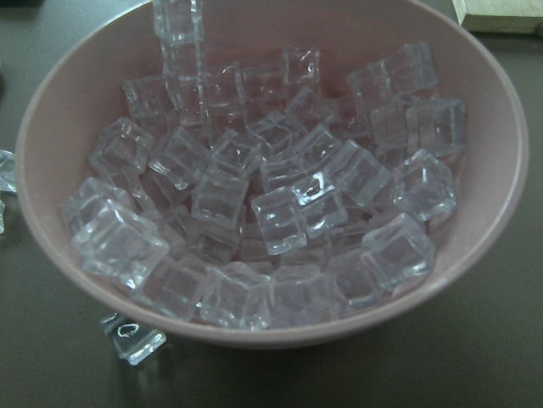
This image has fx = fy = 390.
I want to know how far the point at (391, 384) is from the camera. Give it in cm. 19.6 centimeters.
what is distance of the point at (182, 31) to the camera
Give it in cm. 21.6 centimeters.
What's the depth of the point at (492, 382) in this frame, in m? 0.195 meters.
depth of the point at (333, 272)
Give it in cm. 15.7 centimeters.
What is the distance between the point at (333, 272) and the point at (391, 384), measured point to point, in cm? 8.1 centimeters.
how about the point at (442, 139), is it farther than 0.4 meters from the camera No.
